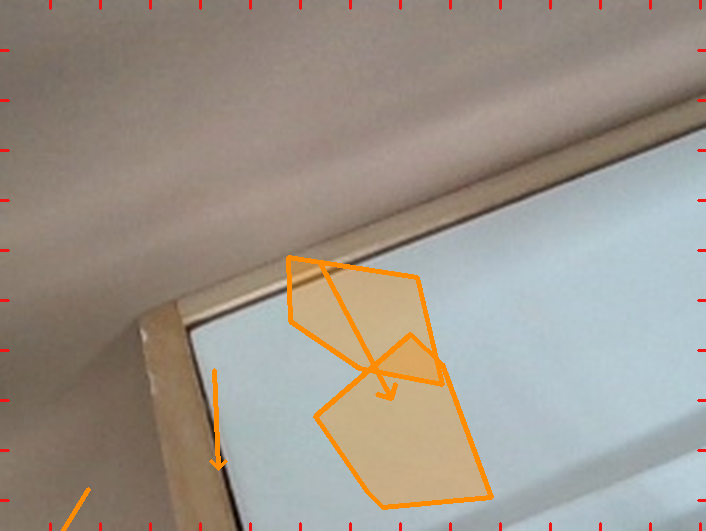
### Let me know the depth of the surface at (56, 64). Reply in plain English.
The camera is 0.236 meters from the surface at (56, 64).

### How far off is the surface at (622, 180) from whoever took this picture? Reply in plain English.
That's 0.279 meters.

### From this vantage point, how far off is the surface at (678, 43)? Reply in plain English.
Depth: 0.285 meters.

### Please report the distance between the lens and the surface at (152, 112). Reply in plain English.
I'd estimate 0.248 meters.

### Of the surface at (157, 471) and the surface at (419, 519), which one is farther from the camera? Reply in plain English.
That would be the surface at (157, 471).

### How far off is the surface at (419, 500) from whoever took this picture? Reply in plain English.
Close to 0.213 meters.

